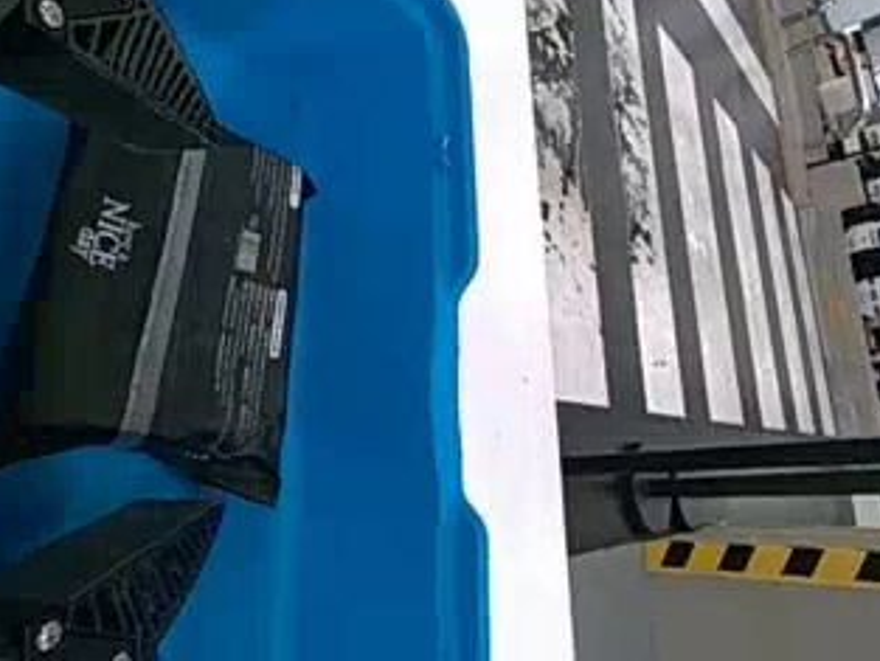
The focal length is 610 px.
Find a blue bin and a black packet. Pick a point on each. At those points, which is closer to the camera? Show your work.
Blue bin: pixel (347, 572), depth ~ 20.8 cm
Black packet: pixel (161, 316), depth ~ 18.3 cm
Comparison: 18.3 < 20.8
Closer: black packet
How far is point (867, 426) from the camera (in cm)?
607.1
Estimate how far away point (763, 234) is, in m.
4.483
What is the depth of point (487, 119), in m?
0.399
